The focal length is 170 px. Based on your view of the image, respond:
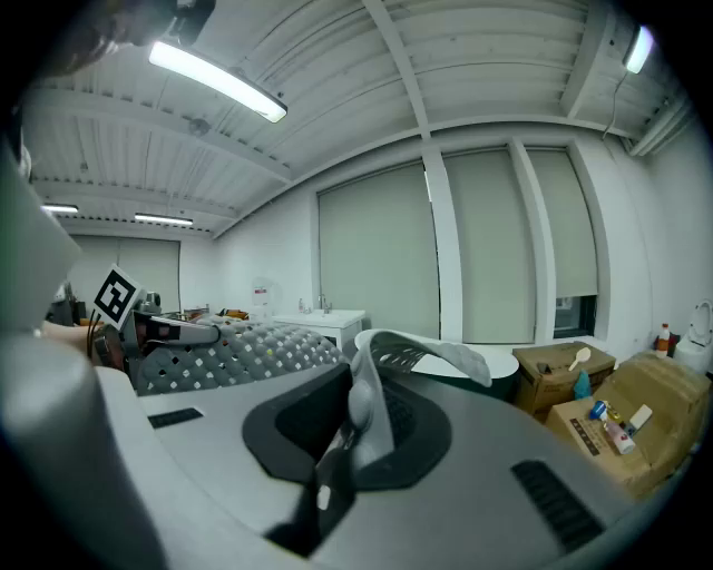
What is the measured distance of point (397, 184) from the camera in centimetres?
178.5

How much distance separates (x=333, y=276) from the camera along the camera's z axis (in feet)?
7.333

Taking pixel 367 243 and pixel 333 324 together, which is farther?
pixel 367 243

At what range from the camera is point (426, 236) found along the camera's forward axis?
65.38 inches

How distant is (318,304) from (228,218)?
291.7cm

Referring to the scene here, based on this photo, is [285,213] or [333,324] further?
[285,213]

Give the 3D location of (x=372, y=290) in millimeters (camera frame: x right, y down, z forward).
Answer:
(198, 82, 1968)

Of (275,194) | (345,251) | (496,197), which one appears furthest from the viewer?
(275,194)

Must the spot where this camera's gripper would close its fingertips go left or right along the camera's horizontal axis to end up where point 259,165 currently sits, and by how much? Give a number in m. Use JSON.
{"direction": "left", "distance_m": 1.203}

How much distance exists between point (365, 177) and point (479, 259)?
1.661 m

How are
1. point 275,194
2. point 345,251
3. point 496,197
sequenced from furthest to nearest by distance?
point 275,194
point 345,251
point 496,197

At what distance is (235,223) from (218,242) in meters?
1.376

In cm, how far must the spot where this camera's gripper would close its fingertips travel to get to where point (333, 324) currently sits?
142.5

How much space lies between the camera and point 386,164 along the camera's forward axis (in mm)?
1769

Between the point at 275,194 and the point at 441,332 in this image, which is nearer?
the point at 441,332

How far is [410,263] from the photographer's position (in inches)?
68.93

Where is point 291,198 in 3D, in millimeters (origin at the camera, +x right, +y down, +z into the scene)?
(-1033, -1355, 2432)

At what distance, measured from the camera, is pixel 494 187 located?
4.258 ft

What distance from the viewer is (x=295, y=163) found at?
1.988 metres

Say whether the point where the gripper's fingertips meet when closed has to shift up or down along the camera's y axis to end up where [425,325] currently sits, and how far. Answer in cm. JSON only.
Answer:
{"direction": "down", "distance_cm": 40.0}

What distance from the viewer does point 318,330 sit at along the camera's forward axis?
5.140 feet

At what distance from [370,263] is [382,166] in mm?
1224

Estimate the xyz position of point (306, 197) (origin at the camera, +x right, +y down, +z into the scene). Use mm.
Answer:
(-718, -1259, 2262)

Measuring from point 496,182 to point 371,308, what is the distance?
6.509 ft

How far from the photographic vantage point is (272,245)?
8.737ft

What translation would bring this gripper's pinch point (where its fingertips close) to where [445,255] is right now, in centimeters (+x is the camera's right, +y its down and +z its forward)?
(85.1, -31.5, 136.3)

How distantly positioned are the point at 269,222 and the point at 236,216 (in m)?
1.180
